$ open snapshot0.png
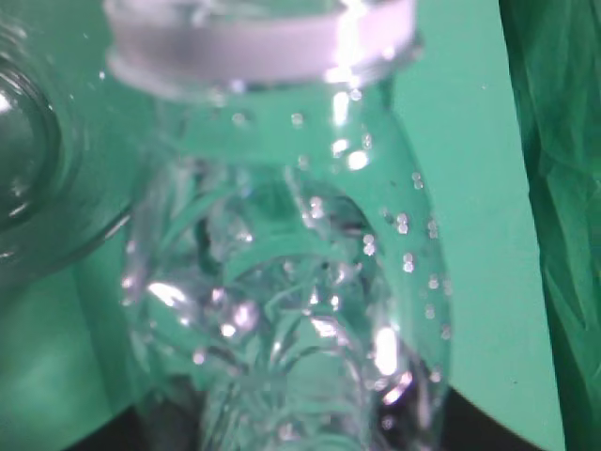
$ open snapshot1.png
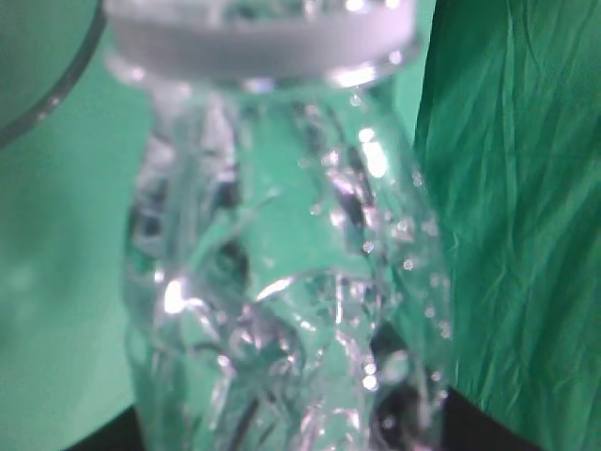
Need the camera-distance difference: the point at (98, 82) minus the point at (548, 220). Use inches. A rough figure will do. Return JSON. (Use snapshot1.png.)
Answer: {"estimate_in": -8}
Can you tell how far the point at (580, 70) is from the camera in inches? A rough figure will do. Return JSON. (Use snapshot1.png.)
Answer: {"estimate_in": 13}
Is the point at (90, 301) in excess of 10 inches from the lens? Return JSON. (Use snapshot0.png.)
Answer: {"estimate": false}
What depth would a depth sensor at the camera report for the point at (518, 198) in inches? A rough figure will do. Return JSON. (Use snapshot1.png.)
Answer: {"estimate_in": 15}
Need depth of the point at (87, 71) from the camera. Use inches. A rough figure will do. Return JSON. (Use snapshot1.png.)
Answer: {"estimate_in": 6}
